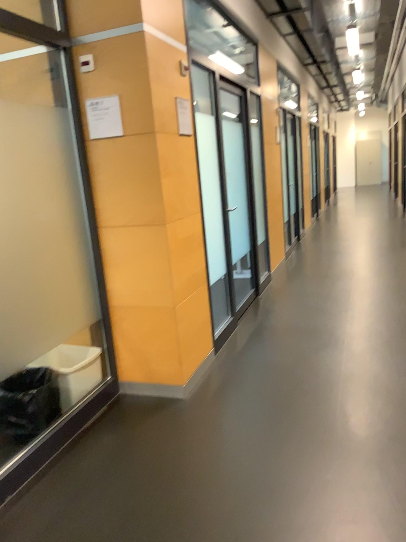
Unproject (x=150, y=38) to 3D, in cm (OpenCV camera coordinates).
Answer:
(-29, -123, 240)

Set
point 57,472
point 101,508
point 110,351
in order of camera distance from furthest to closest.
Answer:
1. point 110,351
2. point 57,472
3. point 101,508

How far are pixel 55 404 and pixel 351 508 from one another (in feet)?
5.20

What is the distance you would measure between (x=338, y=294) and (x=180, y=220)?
242 cm

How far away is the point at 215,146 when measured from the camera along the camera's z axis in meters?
3.59

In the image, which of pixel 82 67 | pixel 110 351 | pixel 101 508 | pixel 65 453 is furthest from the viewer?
pixel 110 351

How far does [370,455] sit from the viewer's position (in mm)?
2100

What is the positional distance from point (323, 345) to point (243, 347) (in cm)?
61

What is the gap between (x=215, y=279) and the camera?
11.4ft

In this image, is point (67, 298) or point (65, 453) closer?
point (65, 453)

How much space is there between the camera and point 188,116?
2.84 meters

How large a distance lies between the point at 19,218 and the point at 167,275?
0.86m

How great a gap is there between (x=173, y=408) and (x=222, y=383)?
41cm

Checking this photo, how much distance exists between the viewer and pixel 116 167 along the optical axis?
2553mm

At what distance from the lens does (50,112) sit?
2.62 meters

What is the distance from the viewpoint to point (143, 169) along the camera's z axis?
249 cm

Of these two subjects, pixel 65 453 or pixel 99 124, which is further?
pixel 99 124

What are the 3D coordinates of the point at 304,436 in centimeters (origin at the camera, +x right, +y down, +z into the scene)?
(51, 84, 228)

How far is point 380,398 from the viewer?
258 cm

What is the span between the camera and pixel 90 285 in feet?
9.15

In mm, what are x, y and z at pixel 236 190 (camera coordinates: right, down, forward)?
(306, -729, 4172)

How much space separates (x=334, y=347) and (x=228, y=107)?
2226 mm

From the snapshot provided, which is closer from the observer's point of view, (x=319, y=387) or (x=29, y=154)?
(x=29, y=154)
